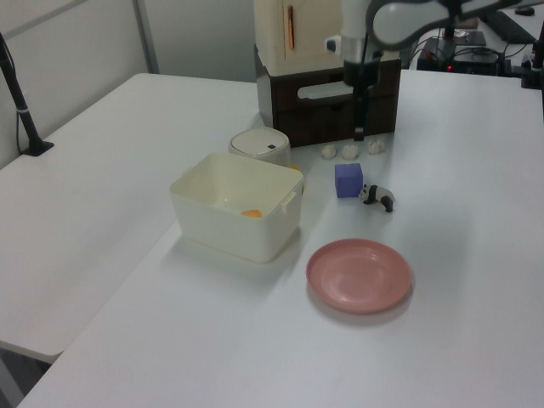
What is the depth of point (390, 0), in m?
0.870
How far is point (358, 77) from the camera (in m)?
1.055
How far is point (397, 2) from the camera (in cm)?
86.5
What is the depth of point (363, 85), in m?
1.062
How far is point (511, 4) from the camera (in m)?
0.817
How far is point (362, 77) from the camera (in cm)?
105.3
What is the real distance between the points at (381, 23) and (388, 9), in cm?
2.4
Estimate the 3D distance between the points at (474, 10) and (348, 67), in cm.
28.5
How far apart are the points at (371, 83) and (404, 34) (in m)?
0.189
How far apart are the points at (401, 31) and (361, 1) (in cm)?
13.3
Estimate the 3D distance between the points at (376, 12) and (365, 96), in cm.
21.7
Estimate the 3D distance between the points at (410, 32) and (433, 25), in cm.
3.9
